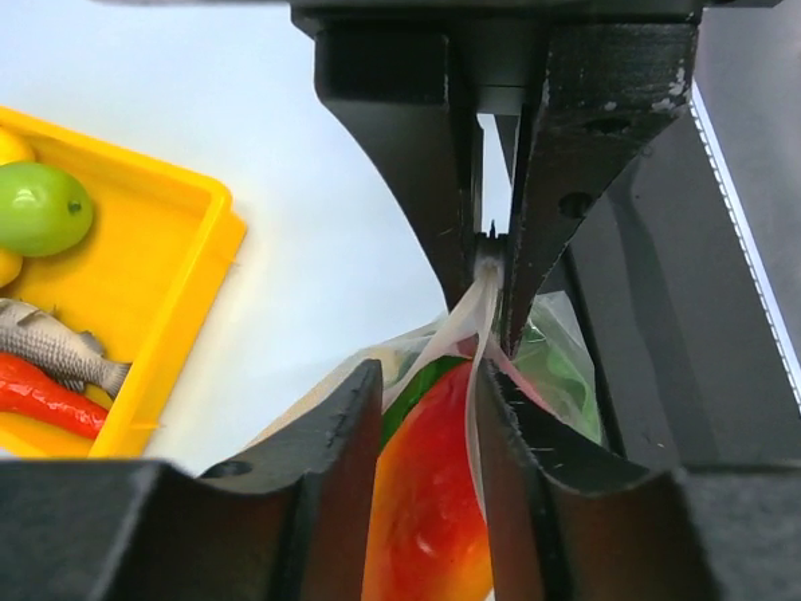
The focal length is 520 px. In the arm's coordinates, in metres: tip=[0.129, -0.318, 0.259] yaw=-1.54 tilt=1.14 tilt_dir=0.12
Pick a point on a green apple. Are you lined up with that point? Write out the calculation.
Green apple: at (46, 207)
Going straight down, the gripper lands at: (492, 414)
Offset right in the image ~ -0.361 m
Offset up in the image ~ 0.173 m
Image right, in the arm's axes = (cos(yaw), sin(yaw)) = (cos(-1.54), sin(-1.54)) = (0.031, -1.000)
Image up, in the arm's axes = (-sin(yaw), cos(yaw)) = (1.000, 0.031)
Move = offset right * image right + offset up * image up = -0.361 * (0.031, -1.000) + 0.173 * (1.000, 0.031) = (0.162, 0.366) m
New position = tip + move = (0.129, -0.318) + (0.162, 0.366) = (0.291, 0.048) m
Distance to move = sqrt(0.162**2 + 0.366**2) = 0.400 m
Lined up (within 0.02 m)? 0.400 >= 0.02, so no
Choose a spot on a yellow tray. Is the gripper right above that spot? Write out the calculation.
Yellow tray: at (141, 281)
Going straight down, the gripper lands at: (492, 414)
Offset right in the image ~ -0.310 m
Offset up in the image ~ 0.124 m
Image right, in the arm's axes = (cos(yaw), sin(yaw)) = (cos(-1.54), sin(-1.54)) = (0.031, -1.000)
Image up, in the arm's axes = (-sin(yaw), cos(yaw)) = (1.000, 0.031)
Move = offset right * image right + offset up * image up = -0.310 * (0.031, -1.000) + 0.124 * (1.000, 0.031) = (0.114, 0.314) m
New position = tip + move = (0.129, -0.318) + (0.114, 0.314) = (0.243, -0.004) m
Distance to move = sqrt(0.114**2 + 0.314**2) = 0.334 m
Lined up (within 0.02 m)? 0.334 >= 0.02, so no
